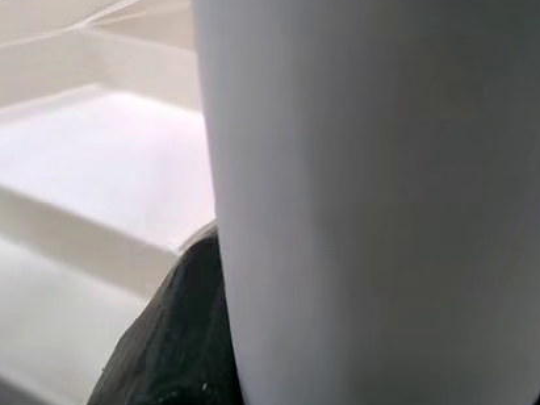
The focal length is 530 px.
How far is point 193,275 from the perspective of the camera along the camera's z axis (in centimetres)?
6.9

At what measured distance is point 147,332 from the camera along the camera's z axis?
2.56 inches

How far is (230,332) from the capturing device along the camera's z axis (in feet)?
0.210

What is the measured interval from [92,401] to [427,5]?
0.055m

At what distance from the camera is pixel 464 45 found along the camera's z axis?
0.043 m

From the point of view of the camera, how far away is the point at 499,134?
4.7cm

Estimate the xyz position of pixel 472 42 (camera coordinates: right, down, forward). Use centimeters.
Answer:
(1.7, -1.4, 4.3)

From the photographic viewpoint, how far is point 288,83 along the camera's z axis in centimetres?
5.0

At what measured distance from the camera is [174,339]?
63mm

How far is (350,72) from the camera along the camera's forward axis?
1.86 inches

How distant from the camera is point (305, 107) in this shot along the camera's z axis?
5.1cm

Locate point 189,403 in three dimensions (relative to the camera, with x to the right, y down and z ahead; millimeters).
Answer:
(-8, 21, 59)

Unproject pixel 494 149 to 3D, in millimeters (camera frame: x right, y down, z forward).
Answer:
(21, -5, 48)
